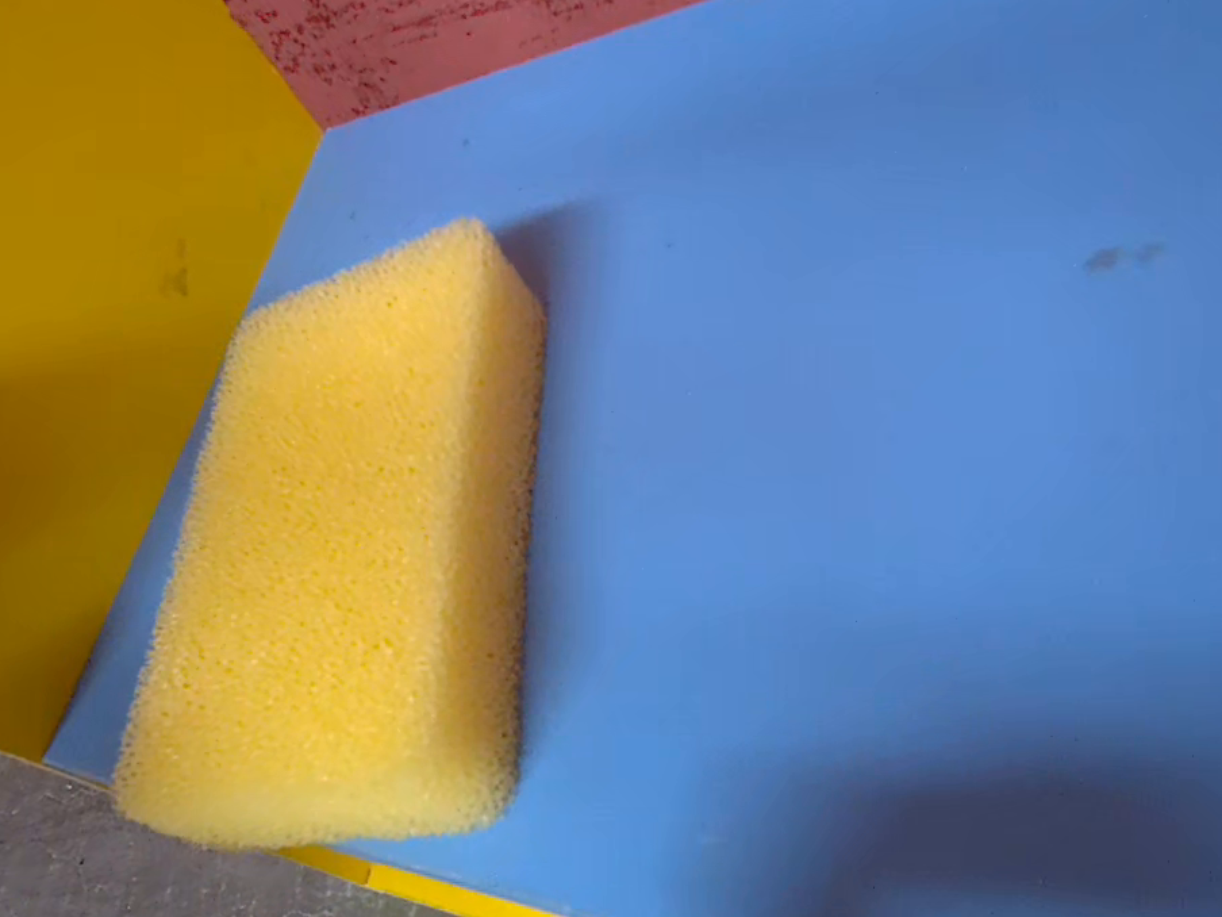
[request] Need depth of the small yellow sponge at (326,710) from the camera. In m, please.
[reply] ~0.150 m.
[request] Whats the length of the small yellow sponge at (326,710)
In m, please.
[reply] ~0.111 m.
